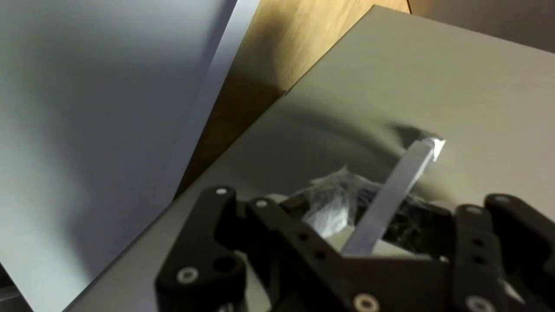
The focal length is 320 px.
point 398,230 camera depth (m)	0.144
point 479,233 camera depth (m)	0.099
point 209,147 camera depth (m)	0.375
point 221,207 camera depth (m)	0.114
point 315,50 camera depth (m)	0.468
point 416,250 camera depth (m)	0.141
